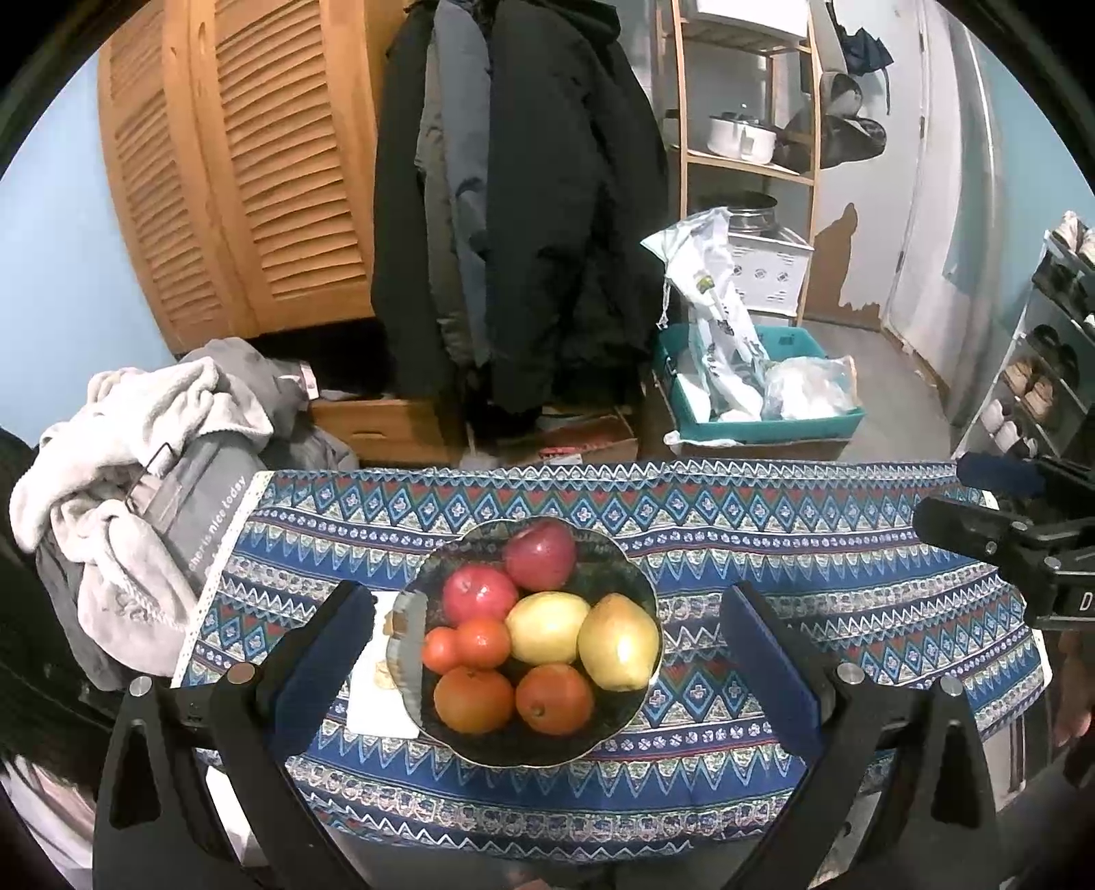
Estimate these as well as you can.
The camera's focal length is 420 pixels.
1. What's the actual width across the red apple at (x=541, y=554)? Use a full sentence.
A gripper closing on the red apple at (x=541, y=554) needs an opening of about 65 mm.
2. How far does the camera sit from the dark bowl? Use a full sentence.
The distance from the camera to the dark bowl is 388 mm.
